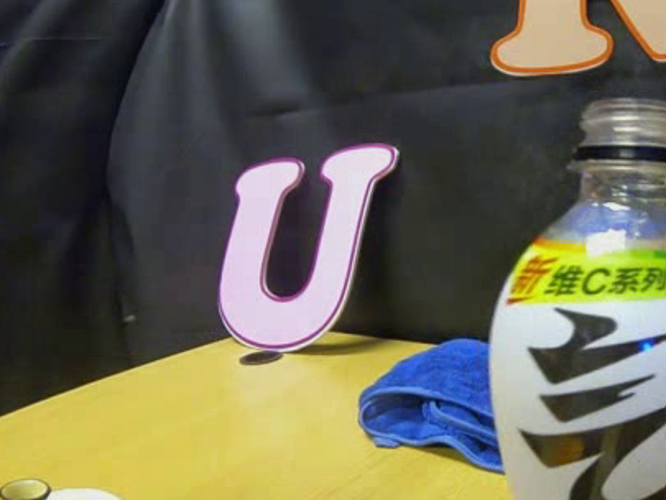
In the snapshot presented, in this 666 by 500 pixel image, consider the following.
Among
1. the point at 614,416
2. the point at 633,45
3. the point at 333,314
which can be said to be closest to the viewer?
the point at 614,416

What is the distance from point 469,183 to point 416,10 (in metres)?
0.269

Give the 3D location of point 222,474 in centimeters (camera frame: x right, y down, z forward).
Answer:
(-9.3, 16.2, 33.6)

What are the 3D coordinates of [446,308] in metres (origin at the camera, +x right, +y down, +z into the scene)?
(0.134, 0.078, 0.597)

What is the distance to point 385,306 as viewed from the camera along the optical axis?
0.659m

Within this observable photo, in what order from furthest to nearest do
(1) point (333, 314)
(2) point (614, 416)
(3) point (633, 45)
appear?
(1) point (333, 314)
(3) point (633, 45)
(2) point (614, 416)

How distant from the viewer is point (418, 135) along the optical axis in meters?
0.599

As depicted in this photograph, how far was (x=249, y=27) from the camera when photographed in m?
0.734

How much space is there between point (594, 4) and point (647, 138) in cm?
47.5

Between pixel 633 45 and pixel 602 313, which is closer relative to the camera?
pixel 602 313

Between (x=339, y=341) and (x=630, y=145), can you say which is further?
(x=339, y=341)

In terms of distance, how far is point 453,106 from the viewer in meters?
0.566

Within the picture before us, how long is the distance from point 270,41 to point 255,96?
0.094 meters

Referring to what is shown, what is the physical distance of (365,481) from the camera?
11.45 inches

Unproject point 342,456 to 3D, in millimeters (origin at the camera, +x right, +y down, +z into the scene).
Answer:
(-2, 153, 334)

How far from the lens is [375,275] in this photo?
26.01 inches

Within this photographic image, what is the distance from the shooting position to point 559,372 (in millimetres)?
78

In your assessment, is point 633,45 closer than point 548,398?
No

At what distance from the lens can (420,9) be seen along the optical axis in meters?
0.591

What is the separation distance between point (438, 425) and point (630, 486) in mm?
260

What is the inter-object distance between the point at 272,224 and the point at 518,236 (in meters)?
0.340

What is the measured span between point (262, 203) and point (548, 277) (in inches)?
25.87

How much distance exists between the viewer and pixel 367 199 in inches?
24.56
